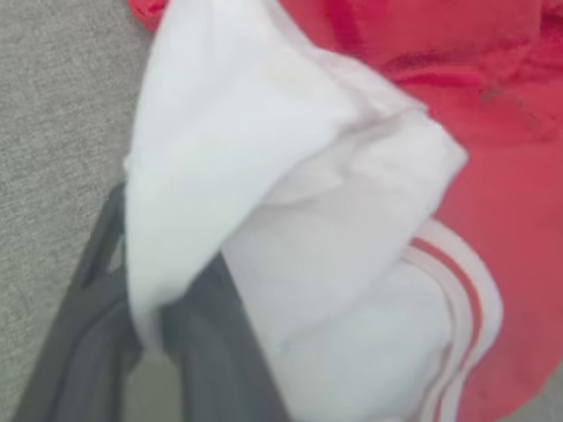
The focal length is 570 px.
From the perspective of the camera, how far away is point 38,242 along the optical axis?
154 mm

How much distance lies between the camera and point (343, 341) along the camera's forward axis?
11.1cm

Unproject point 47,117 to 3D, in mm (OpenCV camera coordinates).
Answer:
(-72, -29, 164)

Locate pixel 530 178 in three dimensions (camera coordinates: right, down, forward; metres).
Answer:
(0.065, -0.009, 0.163)

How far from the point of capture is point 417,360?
0.383 feet

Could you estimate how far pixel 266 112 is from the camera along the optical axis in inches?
3.18

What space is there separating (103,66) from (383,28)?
3.41 inches

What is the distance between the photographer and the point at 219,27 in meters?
0.084

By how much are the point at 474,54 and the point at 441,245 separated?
0.072 m

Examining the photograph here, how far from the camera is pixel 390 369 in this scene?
0.373 ft

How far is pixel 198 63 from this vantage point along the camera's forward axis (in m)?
0.084

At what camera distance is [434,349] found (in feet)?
0.392

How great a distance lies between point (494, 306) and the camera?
0.422ft

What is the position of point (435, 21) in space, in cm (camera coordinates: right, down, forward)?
(4.2, -5.2, 15.9)
